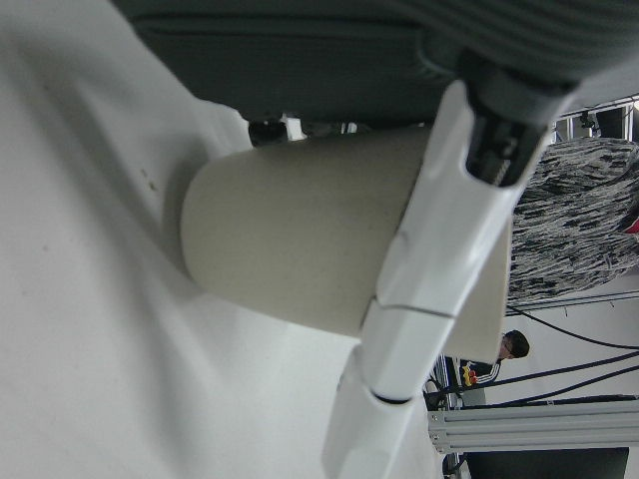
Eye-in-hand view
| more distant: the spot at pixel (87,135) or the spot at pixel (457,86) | The spot at pixel (87,135) |
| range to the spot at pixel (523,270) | 141.0 cm |
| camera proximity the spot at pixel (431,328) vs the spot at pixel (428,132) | The spot at pixel (431,328) |
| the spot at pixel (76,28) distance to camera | 13.9 cm |
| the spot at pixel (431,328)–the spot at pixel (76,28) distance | 13.5 cm |
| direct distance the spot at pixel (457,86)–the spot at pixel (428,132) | 3.9 cm |
